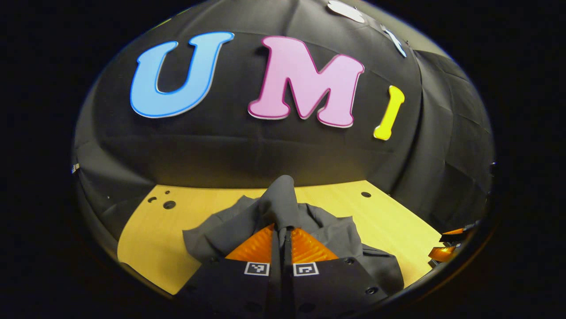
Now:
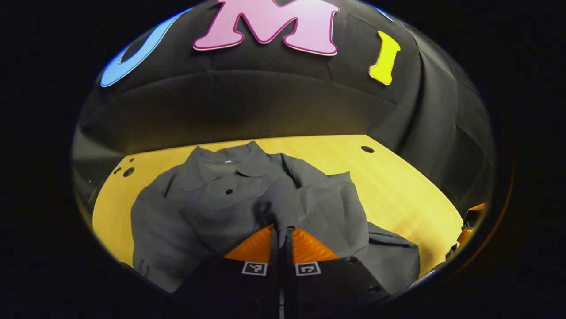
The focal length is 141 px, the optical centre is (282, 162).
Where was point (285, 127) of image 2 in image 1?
[306, 180]
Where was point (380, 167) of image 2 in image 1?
[374, 208]
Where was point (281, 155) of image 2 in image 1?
[307, 204]
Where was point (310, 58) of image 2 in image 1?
[333, 129]
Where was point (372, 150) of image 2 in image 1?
[370, 195]
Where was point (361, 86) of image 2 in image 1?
[365, 145]
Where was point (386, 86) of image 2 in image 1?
[385, 141]
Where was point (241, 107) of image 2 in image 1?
[278, 166]
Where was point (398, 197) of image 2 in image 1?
[385, 229]
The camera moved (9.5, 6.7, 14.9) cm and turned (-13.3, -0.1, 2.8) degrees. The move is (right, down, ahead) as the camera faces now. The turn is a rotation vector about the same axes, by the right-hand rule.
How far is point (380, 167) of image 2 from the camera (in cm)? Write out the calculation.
Match in image 1: (374, 208)
Lens distortion: too large to triangulate
Depth by eye ≈ 36.1 cm
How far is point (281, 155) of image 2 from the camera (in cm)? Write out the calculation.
Match in image 1: (307, 204)
Lens distortion: too large to triangulate
Depth by eye ≈ 34.4 cm
